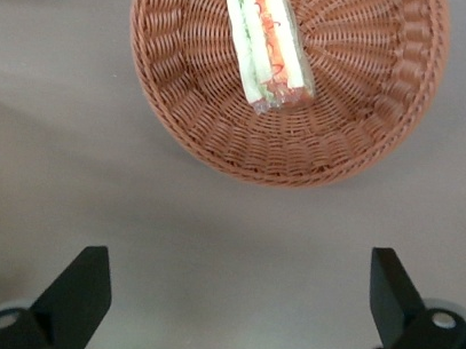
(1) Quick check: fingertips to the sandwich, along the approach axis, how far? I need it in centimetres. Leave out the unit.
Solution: 22.0
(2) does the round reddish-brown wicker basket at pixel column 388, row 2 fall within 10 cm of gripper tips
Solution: no
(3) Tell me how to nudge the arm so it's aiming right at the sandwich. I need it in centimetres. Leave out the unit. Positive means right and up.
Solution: [0.7, 7.9]
